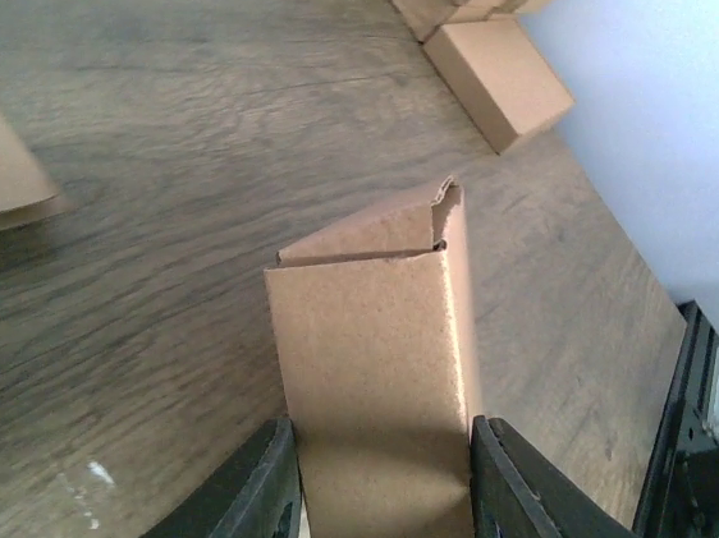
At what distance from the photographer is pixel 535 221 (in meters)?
0.487

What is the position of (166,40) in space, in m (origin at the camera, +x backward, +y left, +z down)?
(-0.310, 0.118, -0.141)

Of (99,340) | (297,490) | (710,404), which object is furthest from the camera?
(710,404)

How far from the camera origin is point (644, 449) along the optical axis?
0.425 m

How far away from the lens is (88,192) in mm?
240

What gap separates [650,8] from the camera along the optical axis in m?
0.557

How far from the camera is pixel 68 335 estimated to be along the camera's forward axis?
0.209 m

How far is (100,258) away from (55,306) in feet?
0.095

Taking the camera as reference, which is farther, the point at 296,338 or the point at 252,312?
the point at 252,312

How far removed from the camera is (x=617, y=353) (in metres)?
0.470

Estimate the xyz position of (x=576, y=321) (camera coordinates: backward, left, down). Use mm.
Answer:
(-450, -199, 48)

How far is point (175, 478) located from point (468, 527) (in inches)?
6.25

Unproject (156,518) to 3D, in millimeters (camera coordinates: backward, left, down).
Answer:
(-198, 79, 97)

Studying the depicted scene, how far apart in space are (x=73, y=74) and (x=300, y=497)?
25.9 centimetres

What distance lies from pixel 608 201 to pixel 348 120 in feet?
1.476

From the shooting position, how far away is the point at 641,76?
0.587 m

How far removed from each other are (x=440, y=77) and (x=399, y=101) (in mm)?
92

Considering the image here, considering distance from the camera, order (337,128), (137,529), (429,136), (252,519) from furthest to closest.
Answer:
1. (429,136)
2. (337,128)
3. (137,529)
4. (252,519)

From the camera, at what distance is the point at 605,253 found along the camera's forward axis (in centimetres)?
55.3

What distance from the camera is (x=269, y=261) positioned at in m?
0.283

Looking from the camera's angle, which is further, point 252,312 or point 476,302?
point 476,302

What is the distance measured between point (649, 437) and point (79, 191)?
0.479 metres

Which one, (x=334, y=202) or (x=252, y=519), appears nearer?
(x=252, y=519)
